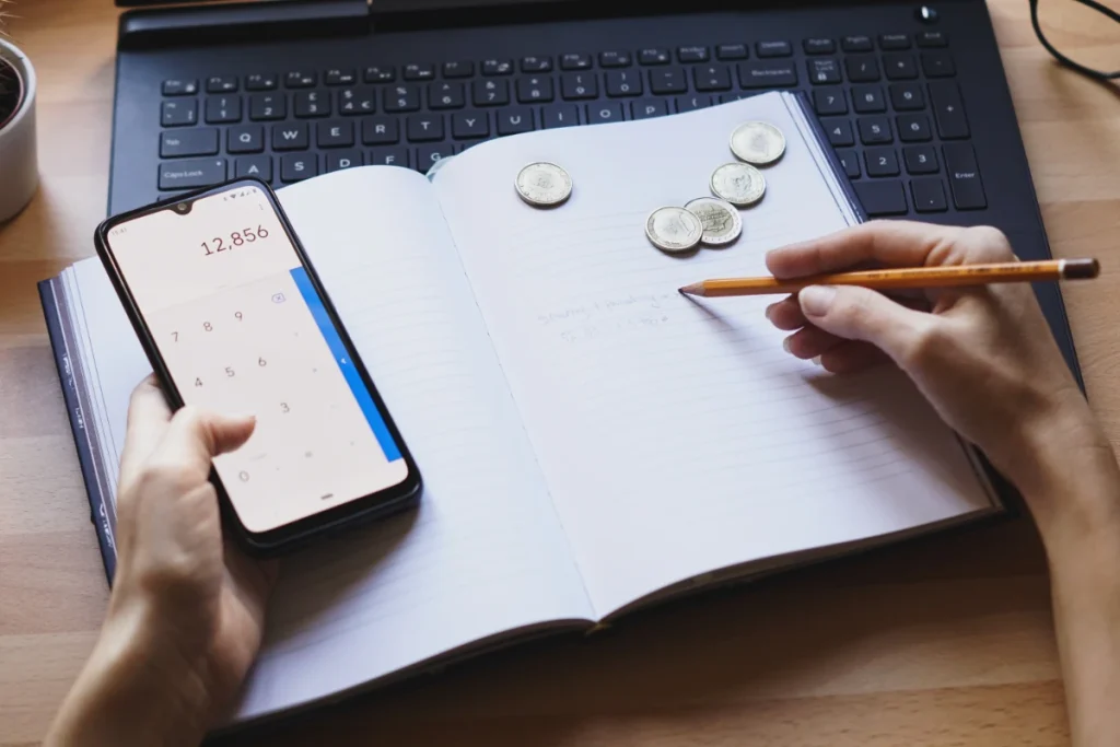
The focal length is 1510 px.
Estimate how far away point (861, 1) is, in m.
0.685
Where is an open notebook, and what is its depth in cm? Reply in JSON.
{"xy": [558, 403], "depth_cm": 55.7}
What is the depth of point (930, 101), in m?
0.655
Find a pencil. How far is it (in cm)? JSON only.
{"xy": [906, 277], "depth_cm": 54.2}
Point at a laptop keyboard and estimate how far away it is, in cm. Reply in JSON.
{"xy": [529, 93], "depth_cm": 65.7}
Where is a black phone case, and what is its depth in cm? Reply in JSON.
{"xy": [175, 399], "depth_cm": 53.1}
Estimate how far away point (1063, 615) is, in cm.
53.4
